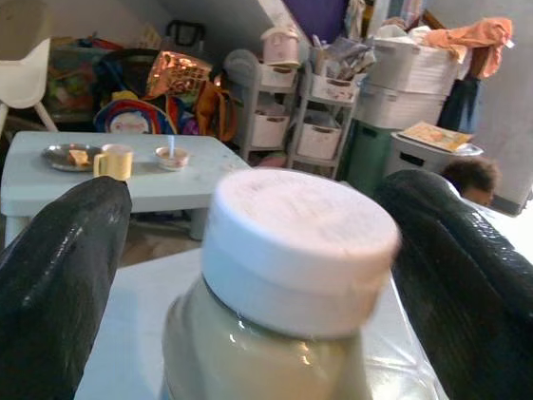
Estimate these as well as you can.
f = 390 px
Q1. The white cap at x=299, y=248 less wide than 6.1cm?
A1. yes

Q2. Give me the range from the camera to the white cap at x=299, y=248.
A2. around 6.3cm

